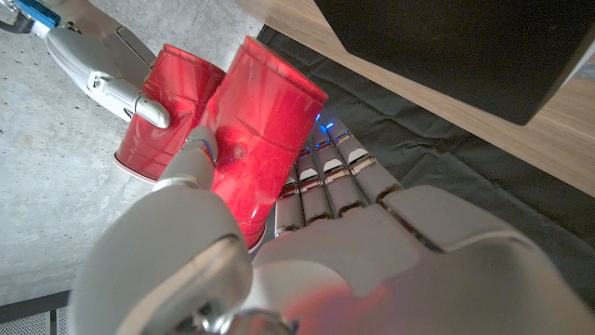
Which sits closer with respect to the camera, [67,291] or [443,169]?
[443,169]

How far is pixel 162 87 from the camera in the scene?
0.682ft

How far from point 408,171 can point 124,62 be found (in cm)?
54.7

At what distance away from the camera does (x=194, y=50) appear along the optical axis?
28.91 inches

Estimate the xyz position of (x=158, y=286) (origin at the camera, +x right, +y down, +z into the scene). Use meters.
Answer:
(-0.027, 0.021, 0.042)

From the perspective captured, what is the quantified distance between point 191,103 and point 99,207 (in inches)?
32.94

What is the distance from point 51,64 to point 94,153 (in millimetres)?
244

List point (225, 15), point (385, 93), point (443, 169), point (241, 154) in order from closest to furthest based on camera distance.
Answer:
1. point (241, 154)
2. point (443, 169)
3. point (385, 93)
4. point (225, 15)

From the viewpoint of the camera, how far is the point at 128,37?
26.3 cm

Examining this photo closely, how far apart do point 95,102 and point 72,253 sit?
0.545 metres

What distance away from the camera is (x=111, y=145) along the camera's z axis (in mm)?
687

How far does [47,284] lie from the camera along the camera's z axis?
0.760 m

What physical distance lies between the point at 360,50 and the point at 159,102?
0.208m

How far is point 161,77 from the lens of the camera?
208 mm

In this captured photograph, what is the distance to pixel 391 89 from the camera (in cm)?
50.2

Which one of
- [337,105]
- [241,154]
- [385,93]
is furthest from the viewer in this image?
[337,105]

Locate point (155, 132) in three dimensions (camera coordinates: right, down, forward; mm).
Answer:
(-136, -37, 206)

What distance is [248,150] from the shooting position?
0.338 feet

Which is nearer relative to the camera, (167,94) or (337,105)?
(167,94)

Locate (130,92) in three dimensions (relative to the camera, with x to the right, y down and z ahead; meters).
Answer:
(-0.157, -0.072, 0.201)

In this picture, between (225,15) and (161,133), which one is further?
(225,15)

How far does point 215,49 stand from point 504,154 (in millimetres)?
892

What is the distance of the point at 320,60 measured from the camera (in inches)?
25.67
